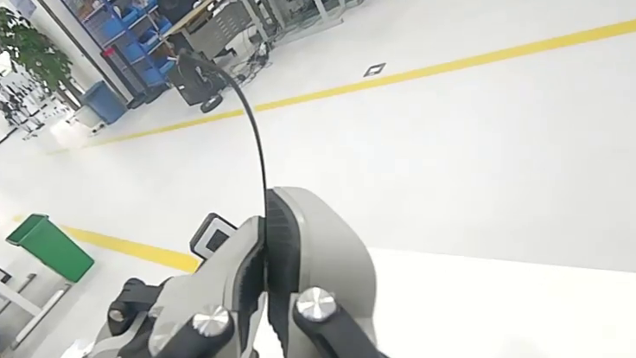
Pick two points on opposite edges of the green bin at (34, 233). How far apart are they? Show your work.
Real span ≈ 52.4 cm
Edges: (19, 224), (88, 269)
Span in the image = √((88 - 19)² + (269 - 224)²) = 82 px
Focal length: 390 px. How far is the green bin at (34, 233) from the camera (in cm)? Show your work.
Depth = focal length × real span / span in the image = 390 × 52.4 / 82 = 249.2 cm
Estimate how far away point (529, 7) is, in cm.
207.3
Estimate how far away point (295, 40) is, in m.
3.83
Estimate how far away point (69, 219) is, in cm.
372.2
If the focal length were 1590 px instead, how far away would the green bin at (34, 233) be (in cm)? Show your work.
Depth = focal length × real span / span in the image = 1590 × 52.4 / 82 = 1016.0 cm
